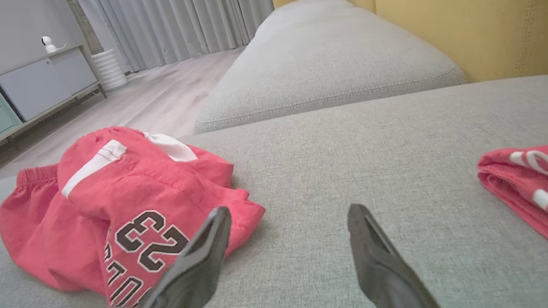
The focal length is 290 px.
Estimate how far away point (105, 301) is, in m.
0.191
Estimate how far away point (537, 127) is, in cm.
24.3
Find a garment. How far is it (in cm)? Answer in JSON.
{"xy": [118, 209], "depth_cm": 18.6}
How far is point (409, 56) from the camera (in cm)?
56.2
